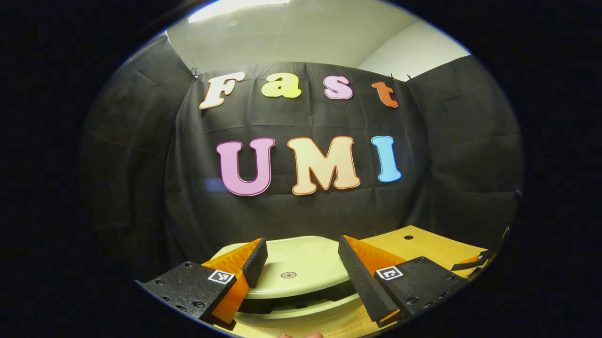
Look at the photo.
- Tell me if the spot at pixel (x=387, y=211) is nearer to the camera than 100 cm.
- yes
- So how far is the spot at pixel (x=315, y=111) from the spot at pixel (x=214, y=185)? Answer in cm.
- roughly 65.7 cm
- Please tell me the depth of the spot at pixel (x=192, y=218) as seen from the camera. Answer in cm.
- Estimated at 62.4 cm.
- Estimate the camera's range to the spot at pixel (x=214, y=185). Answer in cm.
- Somewhere near 64.1 cm.
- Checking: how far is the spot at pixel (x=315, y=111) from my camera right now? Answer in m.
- About 0.716 m from the camera.
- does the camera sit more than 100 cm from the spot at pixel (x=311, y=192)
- no
